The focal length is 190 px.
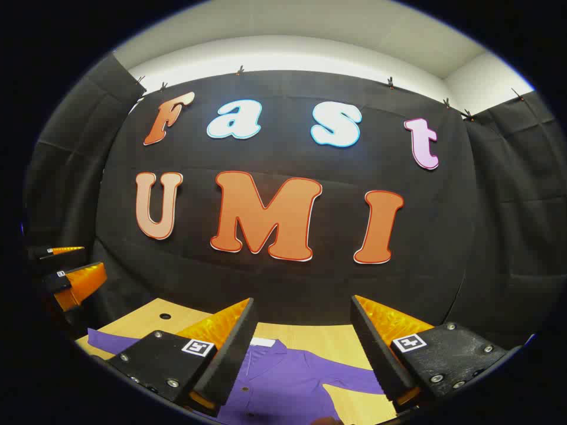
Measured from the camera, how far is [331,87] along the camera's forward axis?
60.3 cm

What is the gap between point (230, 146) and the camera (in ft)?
2.05

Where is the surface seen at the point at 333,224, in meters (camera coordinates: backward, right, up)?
(-0.607, 0.165, -0.042)

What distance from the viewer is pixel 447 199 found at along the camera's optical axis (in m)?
0.58

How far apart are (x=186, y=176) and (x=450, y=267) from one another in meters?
1.23

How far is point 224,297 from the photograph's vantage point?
26.77 inches

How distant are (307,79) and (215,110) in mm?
403

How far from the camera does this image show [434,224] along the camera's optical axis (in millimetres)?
589

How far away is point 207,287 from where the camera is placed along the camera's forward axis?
26.61 inches

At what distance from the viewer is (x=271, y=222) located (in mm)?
615

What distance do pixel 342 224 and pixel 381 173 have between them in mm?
250

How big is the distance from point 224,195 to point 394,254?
2.147 feet

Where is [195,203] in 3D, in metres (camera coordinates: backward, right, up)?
(-0.636, -0.319, 0.037)

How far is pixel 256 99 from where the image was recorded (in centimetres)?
62.5

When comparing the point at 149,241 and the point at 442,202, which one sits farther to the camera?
the point at 149,241

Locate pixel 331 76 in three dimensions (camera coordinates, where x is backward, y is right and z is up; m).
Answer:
(-0.600, 0.187, 0.670)

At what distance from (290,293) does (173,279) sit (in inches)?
19.95

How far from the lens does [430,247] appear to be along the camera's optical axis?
59.9 cm

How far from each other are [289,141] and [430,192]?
1.926 ft
